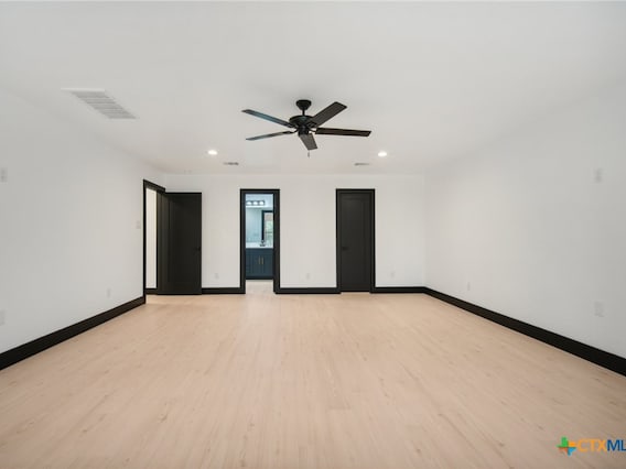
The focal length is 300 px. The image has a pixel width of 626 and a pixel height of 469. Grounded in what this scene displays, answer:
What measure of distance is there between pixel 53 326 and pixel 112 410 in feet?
6.59

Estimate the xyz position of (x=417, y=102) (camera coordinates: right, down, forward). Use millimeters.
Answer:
(1083, -1382, 3254)

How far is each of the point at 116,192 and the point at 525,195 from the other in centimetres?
580

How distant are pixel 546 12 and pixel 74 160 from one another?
4.82 meters

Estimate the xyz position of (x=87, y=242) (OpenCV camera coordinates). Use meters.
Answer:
(-3.04, 0.11, 3.95)

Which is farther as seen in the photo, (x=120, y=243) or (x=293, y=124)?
(x=120, y=243)

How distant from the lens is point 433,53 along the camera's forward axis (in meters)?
2.37

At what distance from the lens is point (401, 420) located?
2.06 m

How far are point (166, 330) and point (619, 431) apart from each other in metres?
4.33

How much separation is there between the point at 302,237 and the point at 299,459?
5246 mm

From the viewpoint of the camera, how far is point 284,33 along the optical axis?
208 cm

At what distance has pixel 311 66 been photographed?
248 centimetres

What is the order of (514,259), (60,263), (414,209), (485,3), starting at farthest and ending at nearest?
(414,209), (514,259), (60,263), (485,3)

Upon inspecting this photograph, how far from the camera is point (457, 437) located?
189cm

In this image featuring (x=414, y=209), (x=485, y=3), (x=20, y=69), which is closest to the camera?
(x=485, y=3)

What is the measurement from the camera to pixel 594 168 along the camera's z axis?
3173 millimetres

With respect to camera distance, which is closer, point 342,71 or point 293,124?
point 342,71

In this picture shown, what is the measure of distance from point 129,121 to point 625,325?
18.1 feet

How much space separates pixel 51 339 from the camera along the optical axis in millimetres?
3275

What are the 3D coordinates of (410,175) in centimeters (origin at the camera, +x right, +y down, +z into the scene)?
(217, -133, 697)

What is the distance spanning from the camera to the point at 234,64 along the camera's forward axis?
2.44 m

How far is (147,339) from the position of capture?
3.60 m

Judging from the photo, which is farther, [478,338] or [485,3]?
[478,338]
